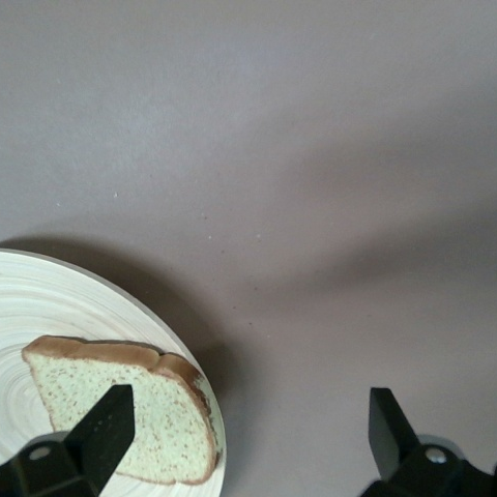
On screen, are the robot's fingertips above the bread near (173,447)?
Yes.
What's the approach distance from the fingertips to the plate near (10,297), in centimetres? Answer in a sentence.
The along-axis distance from the fingertips to the plate near (10,297) works out to 11.1 centimetres.
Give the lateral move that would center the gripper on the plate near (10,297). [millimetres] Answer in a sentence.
The arm's lateral step to align the jaws with the plate near (10,297) is 173 millimetres left.
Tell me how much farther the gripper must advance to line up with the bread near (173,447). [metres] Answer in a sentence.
The approach-axis offset between the TCP and the bread near (173,447) is 0.109 metres.
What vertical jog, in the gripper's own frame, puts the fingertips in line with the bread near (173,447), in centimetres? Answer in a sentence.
The TCP, moving up or down in the end effector's frame to center on the bread near (173,447), needs to go 9.3 centimetres down.
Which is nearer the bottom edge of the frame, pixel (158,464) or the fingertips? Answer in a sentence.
Pixel (158,464) is closer to the bottom edge than the fingertips.
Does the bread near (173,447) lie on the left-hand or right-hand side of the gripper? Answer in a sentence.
Compared with the jaws, the bread near (173,447) is off to the left.
